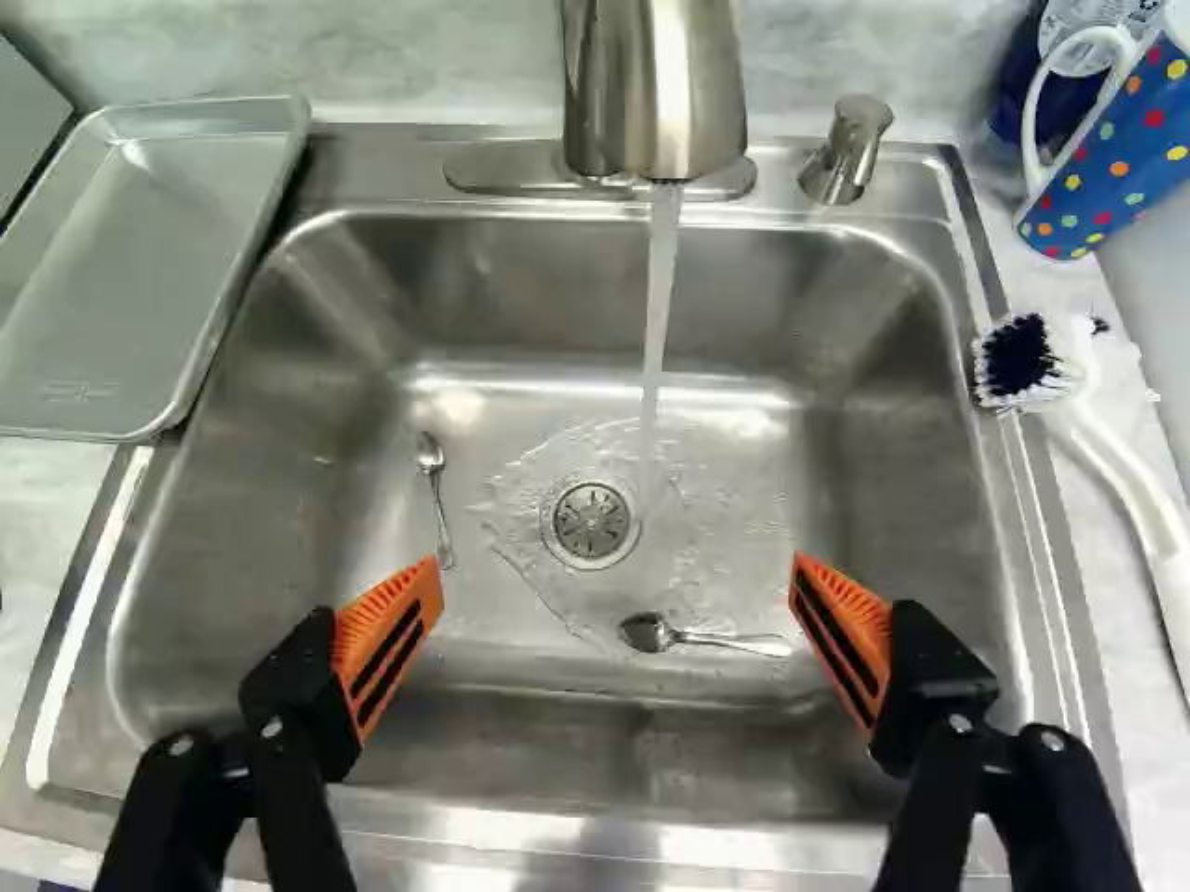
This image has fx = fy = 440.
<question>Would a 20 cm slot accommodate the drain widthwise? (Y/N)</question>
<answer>Y</answer>
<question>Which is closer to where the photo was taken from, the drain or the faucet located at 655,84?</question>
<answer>faucet</answer>
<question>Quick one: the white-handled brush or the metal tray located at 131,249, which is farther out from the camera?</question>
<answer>metal tray</answer>
